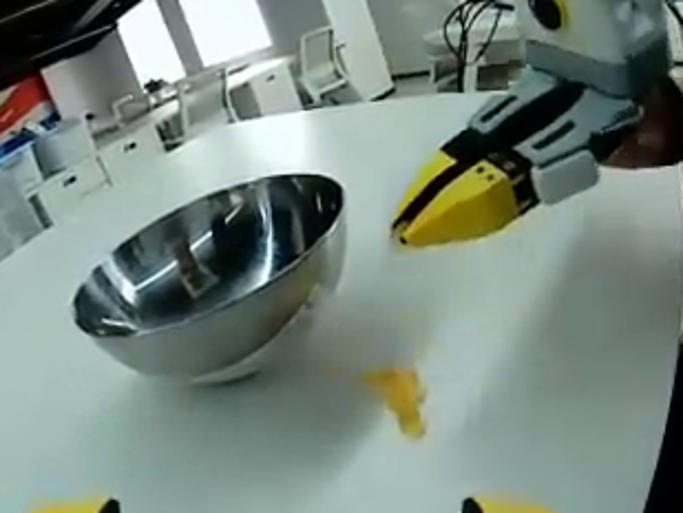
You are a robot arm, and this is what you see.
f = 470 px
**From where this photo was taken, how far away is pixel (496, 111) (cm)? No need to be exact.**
24 centimetres.

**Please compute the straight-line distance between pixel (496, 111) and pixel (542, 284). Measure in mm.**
133 millimetres.

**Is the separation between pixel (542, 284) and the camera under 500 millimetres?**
Yep.

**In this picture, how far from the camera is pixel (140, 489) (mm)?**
243 millimetres.

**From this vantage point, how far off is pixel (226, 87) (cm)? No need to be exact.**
282 centimetres.

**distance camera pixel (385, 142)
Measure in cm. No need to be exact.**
72 centimetres.

